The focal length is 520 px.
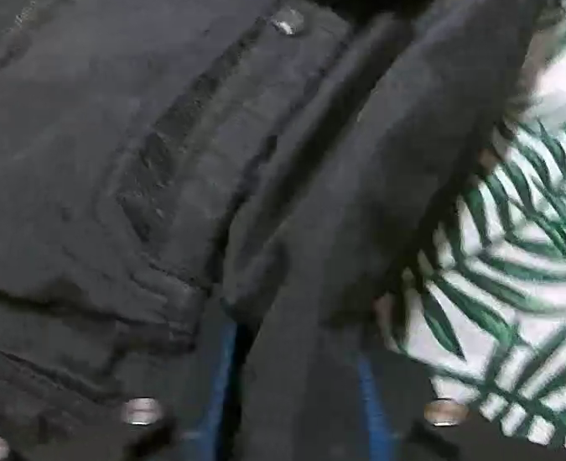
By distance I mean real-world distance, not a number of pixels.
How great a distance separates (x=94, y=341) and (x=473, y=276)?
0.102 meters

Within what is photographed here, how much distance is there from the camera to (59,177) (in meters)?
0.154

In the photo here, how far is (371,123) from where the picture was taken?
0.132 meters

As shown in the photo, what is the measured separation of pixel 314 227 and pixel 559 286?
7.0 cm

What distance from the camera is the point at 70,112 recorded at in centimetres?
17.1

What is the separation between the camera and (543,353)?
116mm

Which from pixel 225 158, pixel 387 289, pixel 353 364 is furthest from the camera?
pixel 225 158

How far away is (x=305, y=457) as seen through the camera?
0.093m

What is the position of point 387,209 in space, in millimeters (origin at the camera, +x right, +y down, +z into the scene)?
(26, -5, 125)

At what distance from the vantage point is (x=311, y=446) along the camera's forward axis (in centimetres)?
9.4

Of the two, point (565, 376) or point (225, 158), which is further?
point (225, 158)

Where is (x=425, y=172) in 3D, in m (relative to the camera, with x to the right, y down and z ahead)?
(0.038, -0.015, 0.132)

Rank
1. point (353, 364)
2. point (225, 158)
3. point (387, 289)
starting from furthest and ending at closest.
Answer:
point (225, 158) > point (387, 289) > point (353, 364)

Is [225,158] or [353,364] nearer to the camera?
[353,364]

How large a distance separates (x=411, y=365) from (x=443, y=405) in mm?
18

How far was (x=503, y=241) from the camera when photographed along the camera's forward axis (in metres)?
0.136

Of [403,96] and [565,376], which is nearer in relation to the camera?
[565,376]

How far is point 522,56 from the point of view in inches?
6.42

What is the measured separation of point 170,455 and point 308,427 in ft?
0.102

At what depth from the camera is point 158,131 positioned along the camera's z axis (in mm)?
160

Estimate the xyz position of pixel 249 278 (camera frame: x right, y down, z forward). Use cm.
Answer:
(-0.8, 1.1, 12.1)

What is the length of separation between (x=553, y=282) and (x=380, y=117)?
0.066 meters
